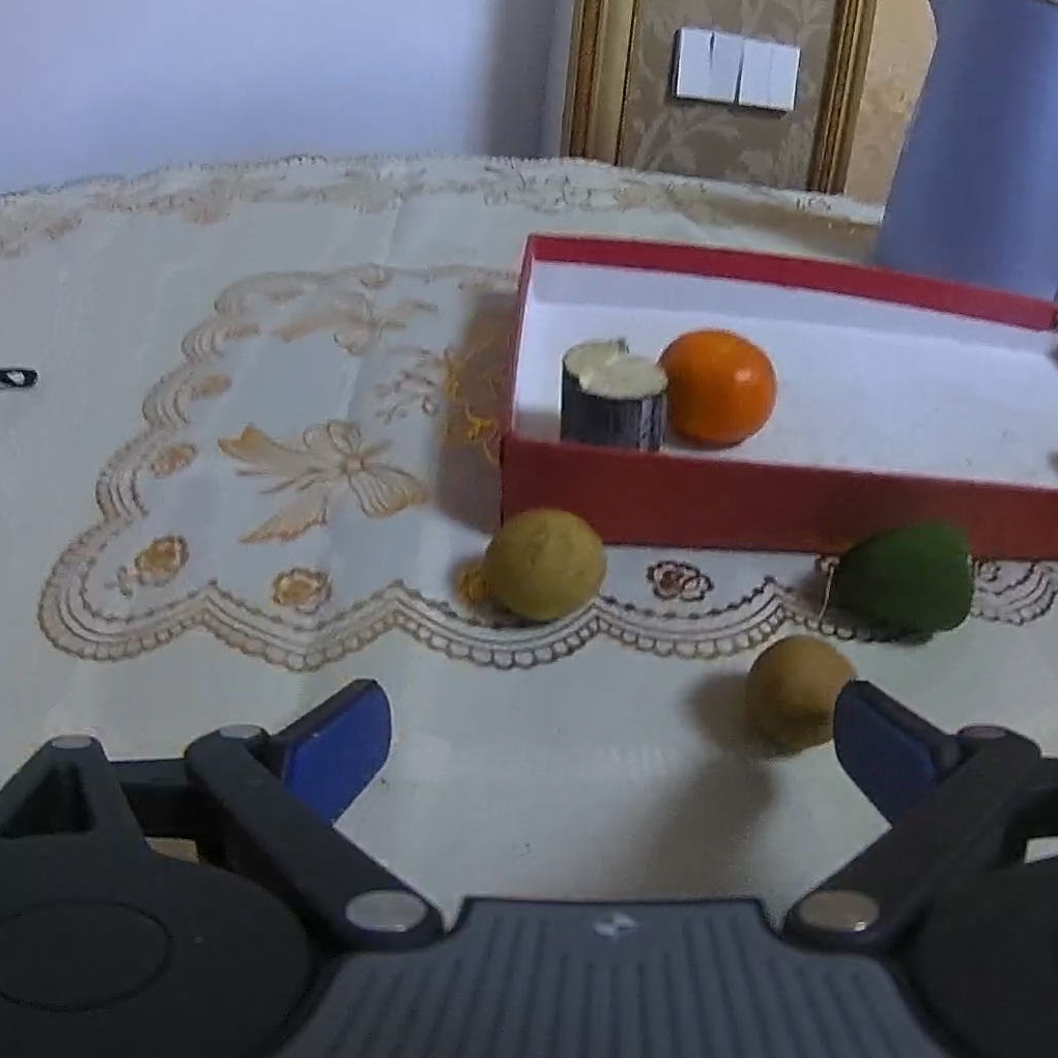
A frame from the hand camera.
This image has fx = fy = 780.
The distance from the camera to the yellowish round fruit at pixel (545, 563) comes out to 18.5cm.
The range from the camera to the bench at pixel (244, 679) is 16.5cm.
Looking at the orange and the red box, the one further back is the orange.
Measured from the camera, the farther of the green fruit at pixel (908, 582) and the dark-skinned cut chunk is the dark-skinned cut chunk.
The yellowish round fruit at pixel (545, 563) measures 2.9cm across.
